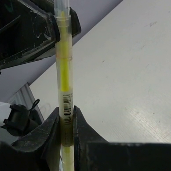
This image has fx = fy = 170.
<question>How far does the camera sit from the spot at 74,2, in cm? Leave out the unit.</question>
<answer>73.4</answer>
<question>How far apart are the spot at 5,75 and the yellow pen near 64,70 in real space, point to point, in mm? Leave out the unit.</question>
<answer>741</answer>
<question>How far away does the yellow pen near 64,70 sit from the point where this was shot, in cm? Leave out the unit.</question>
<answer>9.9</answer>
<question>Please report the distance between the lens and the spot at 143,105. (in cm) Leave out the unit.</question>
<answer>48.0</answer>
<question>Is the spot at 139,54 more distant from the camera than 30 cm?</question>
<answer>Yep</answer>
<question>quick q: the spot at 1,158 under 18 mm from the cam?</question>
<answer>Nope</answer>
